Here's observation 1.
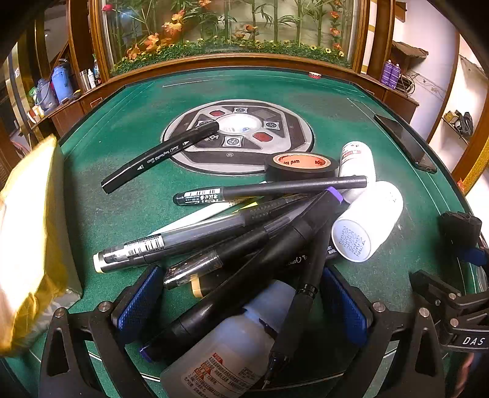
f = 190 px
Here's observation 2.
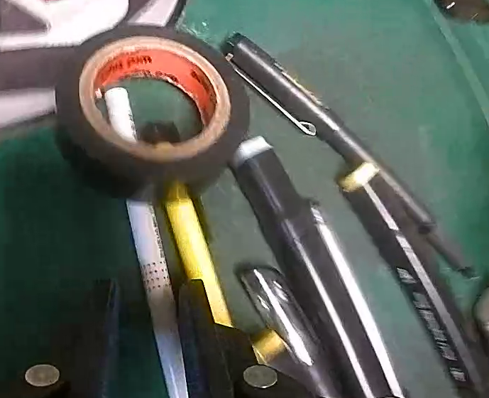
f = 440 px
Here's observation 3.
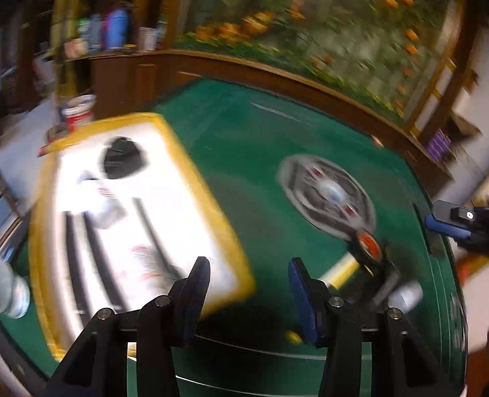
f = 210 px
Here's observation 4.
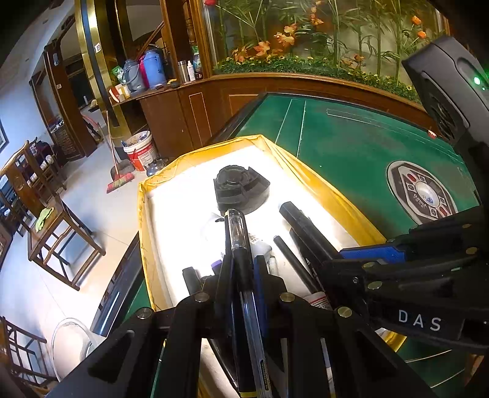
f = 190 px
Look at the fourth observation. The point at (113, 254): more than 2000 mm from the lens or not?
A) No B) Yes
A
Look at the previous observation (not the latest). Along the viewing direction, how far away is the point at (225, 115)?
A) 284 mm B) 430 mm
B
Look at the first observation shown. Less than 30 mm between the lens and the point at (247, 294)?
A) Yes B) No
B
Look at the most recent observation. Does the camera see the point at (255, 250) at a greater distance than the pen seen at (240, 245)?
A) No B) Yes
B
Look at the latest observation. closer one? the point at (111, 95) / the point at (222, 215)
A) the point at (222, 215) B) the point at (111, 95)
A
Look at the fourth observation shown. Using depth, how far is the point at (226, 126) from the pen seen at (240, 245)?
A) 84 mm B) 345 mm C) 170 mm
B
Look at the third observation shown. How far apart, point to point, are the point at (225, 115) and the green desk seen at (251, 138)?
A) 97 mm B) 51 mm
A
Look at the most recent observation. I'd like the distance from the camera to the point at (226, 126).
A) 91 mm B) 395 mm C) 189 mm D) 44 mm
B
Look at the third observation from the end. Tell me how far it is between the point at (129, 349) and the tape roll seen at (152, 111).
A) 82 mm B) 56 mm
A
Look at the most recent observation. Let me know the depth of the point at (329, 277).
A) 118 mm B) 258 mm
A
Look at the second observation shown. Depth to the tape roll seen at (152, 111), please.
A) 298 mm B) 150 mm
B
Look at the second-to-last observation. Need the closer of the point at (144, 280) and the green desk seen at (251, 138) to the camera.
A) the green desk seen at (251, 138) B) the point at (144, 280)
B
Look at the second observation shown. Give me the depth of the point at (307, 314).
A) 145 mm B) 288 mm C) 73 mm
A
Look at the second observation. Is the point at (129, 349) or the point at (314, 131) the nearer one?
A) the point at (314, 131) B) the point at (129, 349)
B
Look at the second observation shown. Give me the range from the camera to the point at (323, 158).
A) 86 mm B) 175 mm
B
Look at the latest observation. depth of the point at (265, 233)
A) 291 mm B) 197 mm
B
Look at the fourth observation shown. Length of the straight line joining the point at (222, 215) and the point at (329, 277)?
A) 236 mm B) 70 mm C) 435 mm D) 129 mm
D
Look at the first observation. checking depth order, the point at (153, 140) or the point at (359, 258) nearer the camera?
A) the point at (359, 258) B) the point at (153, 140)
A
